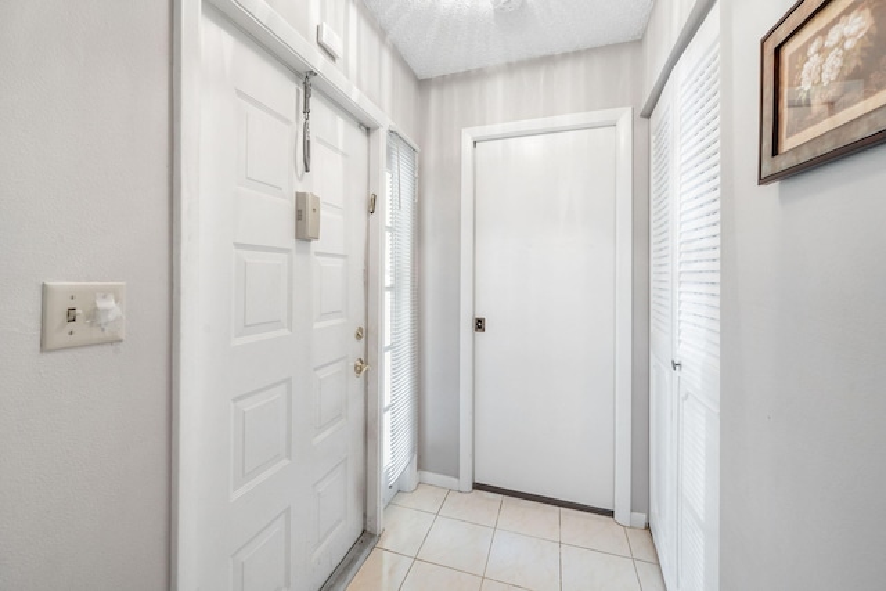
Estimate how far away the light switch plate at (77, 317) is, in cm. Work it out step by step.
Opposite edges: (41, 316), (124, 316)
Actual size ~ 15.1 cm
Size in pixels = 124 - 41 = 83 px
Focal length ~ 360 px
Distance = focal length * actual size / size in pixels = 360 * 15.1 / 83 = 65.5 cm
